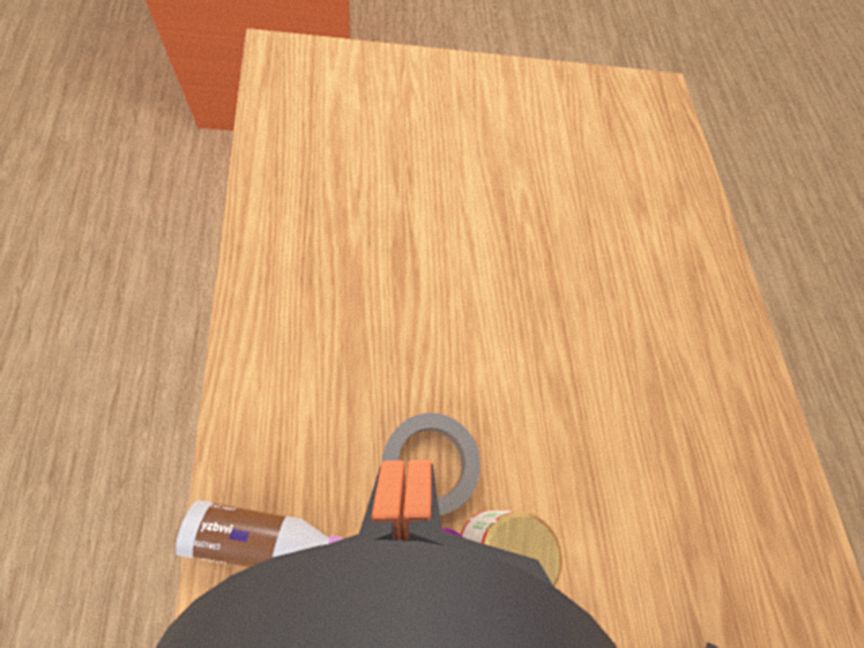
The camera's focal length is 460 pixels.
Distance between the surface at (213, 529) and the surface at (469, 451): 10.5 inches
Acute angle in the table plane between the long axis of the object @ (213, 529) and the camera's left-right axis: 10°
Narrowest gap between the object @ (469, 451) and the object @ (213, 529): 2.5 inches
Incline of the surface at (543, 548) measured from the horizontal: 0°
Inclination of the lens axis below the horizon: 67°
